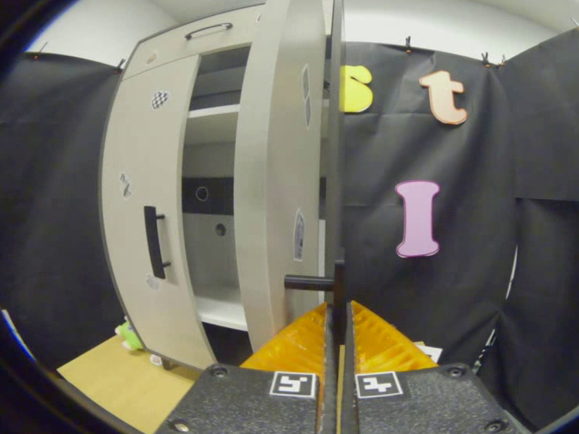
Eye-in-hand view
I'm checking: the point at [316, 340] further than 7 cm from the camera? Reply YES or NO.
YES.
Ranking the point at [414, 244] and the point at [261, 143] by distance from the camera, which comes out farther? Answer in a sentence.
The point at [414, 244] is deeper.
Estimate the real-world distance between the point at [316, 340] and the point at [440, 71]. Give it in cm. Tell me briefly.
About 109.7 cm.
